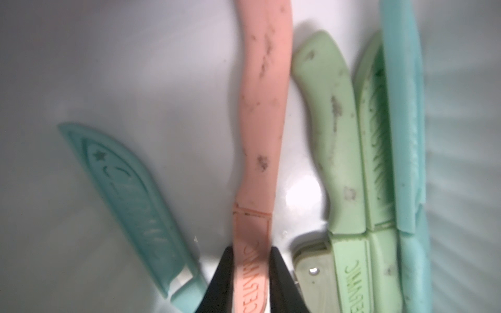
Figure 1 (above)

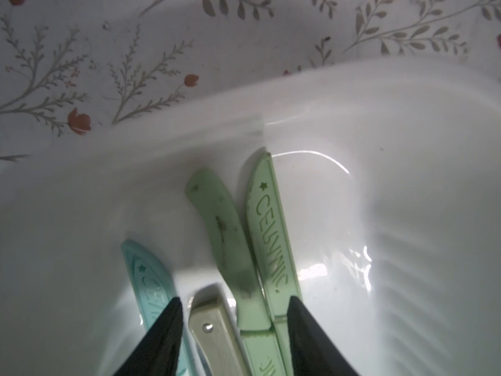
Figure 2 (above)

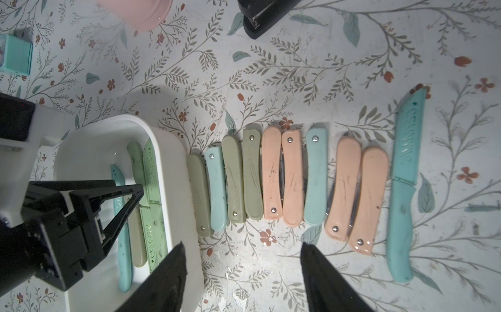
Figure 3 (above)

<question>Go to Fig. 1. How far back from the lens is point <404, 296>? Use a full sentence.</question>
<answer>From where the picture was taken, point <404, 296> is about 9.9 cm away.</answer>
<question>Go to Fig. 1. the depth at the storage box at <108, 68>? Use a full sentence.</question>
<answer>From the lens, the storage box at <108, 68> is about 6.3 cm away.</answer>
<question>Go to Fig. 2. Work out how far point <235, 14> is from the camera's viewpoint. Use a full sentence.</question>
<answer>The range from the camera to point <235, 14> is 9.9 cm.</answer>
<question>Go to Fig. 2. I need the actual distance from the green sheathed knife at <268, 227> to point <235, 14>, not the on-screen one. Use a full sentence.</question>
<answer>Point <235, 14> lies at a distance from the green sheathed knife at <268, 227> of about 9.7 cm.</answer>
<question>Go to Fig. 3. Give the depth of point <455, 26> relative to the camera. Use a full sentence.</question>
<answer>The camera is separated from point <455, 26> by 17.1 cm.</answer>
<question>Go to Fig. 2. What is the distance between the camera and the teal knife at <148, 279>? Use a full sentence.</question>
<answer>The estimated depth of the teal knife at <148, 279> from the camera is 10.5 cm.</answer>
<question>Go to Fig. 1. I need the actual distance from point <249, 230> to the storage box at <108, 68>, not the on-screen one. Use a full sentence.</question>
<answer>As the crow flies, point <249, 230> to the storage box at <108, 68> is 8.2 cm.</answer>
